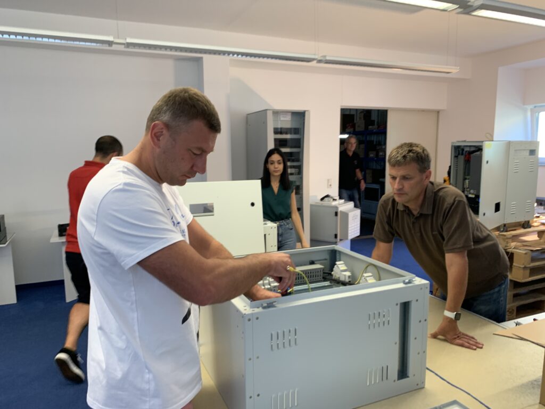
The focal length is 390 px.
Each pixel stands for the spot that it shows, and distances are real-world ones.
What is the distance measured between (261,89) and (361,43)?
4.92ft

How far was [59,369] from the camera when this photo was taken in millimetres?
2629

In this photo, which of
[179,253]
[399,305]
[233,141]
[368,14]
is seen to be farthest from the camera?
[233,141]

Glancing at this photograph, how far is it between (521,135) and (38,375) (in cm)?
699

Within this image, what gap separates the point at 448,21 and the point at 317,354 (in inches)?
177

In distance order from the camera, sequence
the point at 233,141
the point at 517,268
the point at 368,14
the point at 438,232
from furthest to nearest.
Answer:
1. the point at 233,141
2. the point at 368,14
3. the point at 517,268
4. the point at 438,232

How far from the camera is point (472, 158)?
135 inches

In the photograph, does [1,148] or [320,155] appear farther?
[320,155]

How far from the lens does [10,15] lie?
3830 mm

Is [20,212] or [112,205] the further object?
[20,212]

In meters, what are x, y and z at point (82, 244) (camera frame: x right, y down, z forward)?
(-0.44, 0.09, 0.92)

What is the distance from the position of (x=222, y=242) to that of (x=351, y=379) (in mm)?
1653

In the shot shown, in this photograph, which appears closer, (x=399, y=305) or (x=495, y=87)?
(x=399, y=305)

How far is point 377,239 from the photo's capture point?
1828mm

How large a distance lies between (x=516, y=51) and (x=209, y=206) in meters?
5.27

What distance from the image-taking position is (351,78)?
19.1 feet

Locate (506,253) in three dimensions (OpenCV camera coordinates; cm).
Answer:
(192, 40, 323)

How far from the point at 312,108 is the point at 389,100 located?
55.8 inches

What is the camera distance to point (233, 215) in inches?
106

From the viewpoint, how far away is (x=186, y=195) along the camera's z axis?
2488 millimetres

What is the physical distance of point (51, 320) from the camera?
355cm

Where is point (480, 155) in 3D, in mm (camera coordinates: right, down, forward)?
(1770, -418, 3352)

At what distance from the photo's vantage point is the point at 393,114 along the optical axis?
6457 mm
